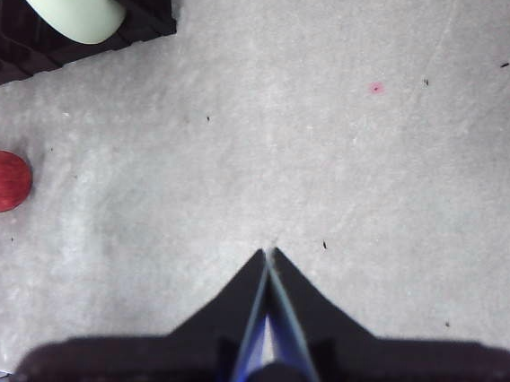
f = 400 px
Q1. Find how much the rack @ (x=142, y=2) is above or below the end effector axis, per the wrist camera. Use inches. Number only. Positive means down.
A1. -3.6

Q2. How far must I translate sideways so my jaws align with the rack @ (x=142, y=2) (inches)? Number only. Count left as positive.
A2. +4.6

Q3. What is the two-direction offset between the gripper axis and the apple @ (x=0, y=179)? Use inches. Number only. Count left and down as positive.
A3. [+11.4, +3.4]

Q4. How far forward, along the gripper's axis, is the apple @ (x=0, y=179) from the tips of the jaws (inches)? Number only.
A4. 11.6

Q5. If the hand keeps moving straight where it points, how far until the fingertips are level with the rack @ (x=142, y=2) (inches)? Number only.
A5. 11.6

